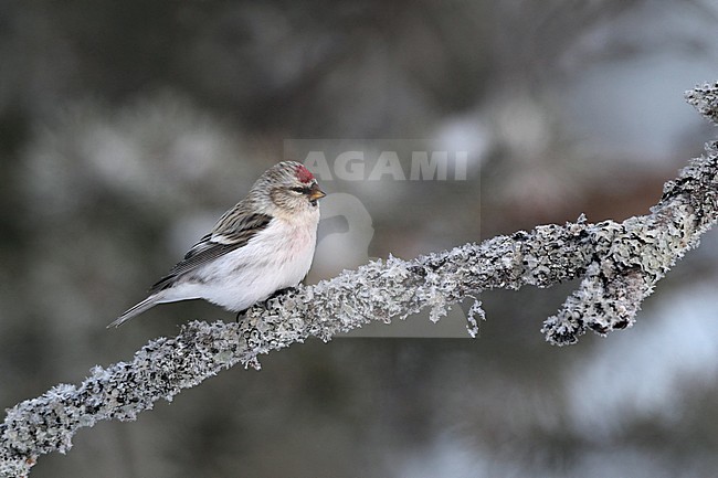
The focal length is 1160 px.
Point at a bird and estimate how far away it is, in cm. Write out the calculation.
Location: (249, 247)
Endpoints: (107, 327), (319, 190)
Apparent size = √((319 - 107)² + (327 - 190)²) = 252 px
Actual size ≈ 11.5 cm
Depth = focal length · actual size / apparent size = 1160 · 11.5 / 252 = 52.9 cm
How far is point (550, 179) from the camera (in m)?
0.642
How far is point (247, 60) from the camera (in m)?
0.692
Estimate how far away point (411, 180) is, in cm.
64.3
